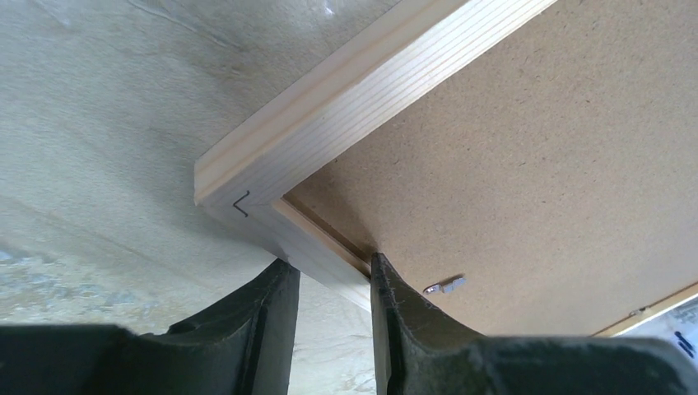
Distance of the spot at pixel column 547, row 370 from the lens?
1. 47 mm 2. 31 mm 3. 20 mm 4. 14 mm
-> 2
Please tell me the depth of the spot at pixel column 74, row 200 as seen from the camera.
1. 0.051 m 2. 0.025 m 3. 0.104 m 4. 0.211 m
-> 3
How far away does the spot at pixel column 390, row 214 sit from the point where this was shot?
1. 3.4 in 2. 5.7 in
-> 2
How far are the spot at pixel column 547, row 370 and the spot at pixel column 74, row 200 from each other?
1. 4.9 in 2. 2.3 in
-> 1
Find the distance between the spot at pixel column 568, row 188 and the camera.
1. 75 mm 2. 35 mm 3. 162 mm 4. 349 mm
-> 3
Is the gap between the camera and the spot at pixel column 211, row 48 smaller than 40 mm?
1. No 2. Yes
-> 1
